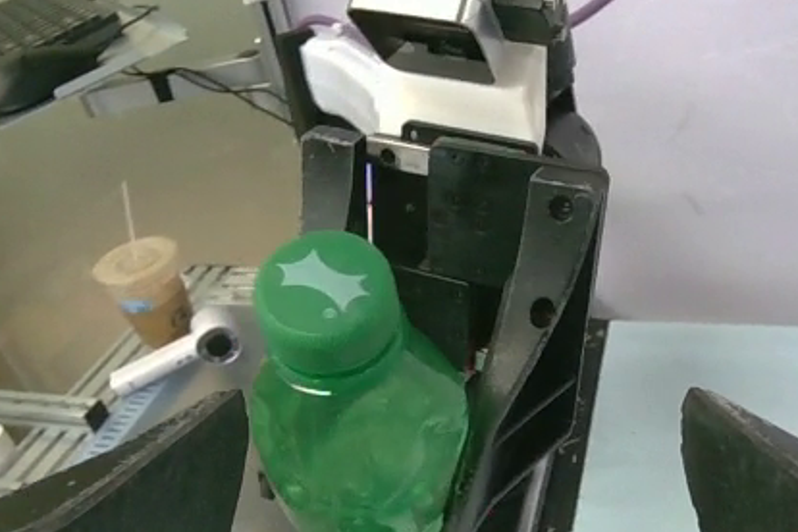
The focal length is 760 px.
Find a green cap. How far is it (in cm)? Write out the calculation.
Position in the image: (326, 288)
Endpoints: (309, 234), (344, 373)
Size in the image = √((344 − 309)² + (373 − 234)²) = 143 px
Physical size ≈ 3.4 cm
Distance from the camera = focal length × physical size ÷ size in the image = 760 × 3.4 ÷ 143 = 18.1 cm
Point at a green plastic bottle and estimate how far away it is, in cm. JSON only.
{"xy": [359, 419], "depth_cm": 18.4}
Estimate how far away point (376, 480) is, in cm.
19.2
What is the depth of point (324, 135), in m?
0.257
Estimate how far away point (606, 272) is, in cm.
89.8
